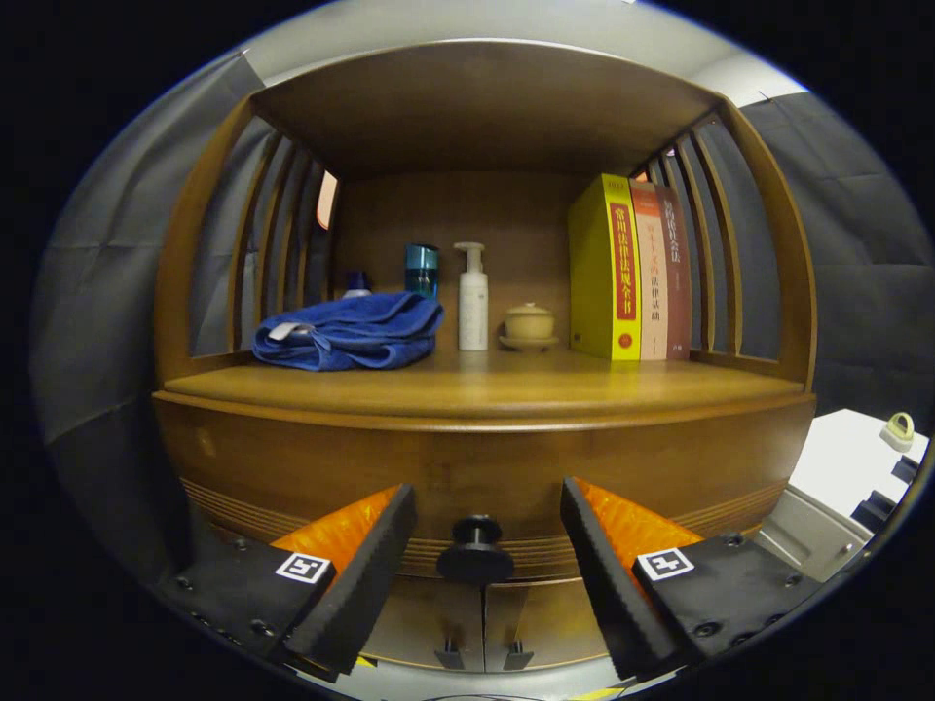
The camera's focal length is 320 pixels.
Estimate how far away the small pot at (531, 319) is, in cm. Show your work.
Real span ≈ 6.9 cm
Edges: (504, 321), (553, 321)
Span in the image = 553 − 504 = 49 px
Depth = focal length × real span / span in the image = 320 × 6.9 / 49 = 45.1 cm
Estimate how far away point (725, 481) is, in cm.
17.7
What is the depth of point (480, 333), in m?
0.476
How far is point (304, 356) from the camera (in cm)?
26.5
